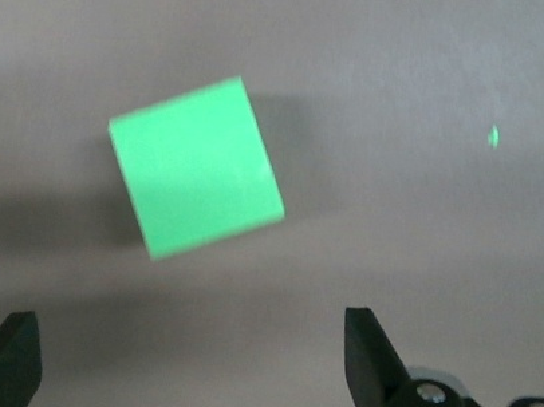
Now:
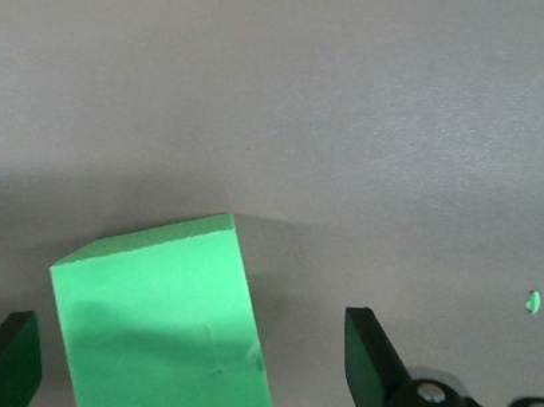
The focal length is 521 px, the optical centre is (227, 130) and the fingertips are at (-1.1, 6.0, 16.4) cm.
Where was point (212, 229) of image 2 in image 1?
[226, 86]
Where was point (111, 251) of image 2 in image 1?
[152, 108]
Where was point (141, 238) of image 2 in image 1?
[173, 99]
